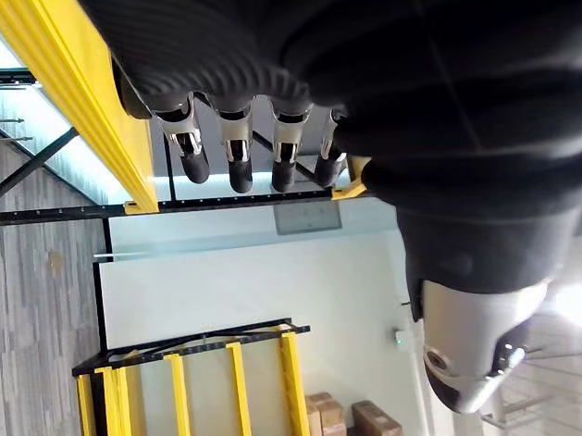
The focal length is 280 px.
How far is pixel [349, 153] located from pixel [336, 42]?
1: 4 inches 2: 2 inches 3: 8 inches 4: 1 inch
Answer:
4
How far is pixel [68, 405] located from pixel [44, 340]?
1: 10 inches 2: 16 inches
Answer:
2
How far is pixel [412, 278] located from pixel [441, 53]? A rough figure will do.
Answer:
2 inches
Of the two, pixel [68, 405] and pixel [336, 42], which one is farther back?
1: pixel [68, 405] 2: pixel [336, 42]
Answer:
1
